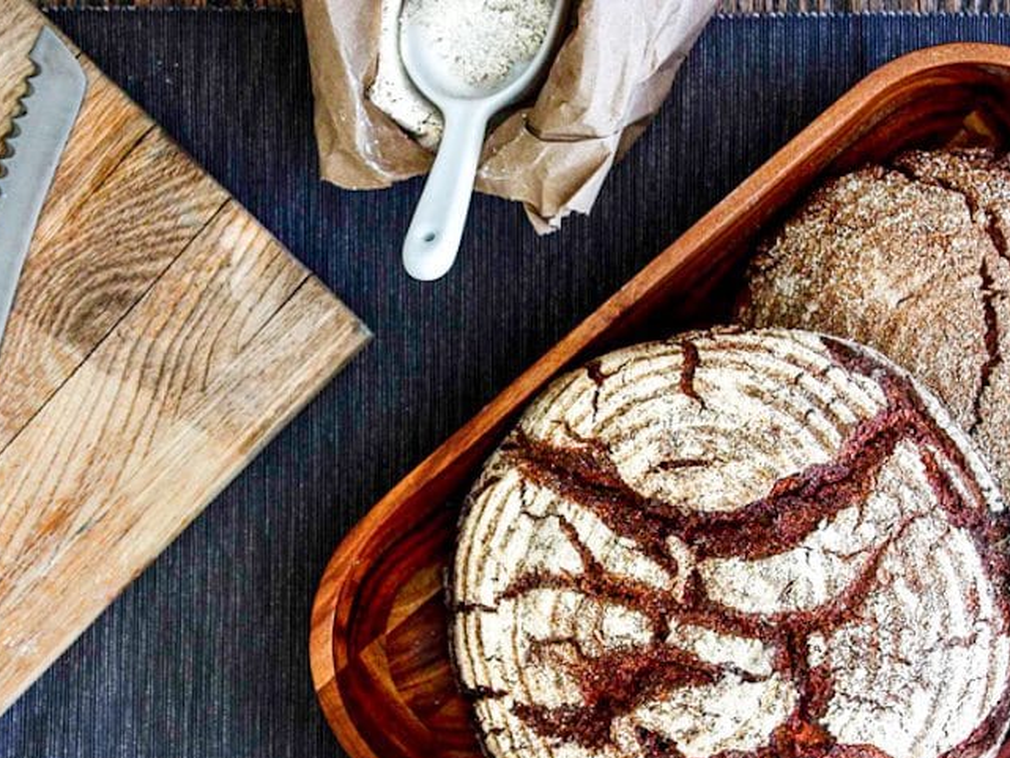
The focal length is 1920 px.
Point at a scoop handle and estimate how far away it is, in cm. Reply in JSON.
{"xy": [446, 196], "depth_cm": 77.2}
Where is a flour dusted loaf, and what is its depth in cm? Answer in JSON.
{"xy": [738, 604], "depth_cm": 72.1}
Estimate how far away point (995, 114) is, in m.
0.834
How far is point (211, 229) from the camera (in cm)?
83.5
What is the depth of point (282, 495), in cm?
85.6
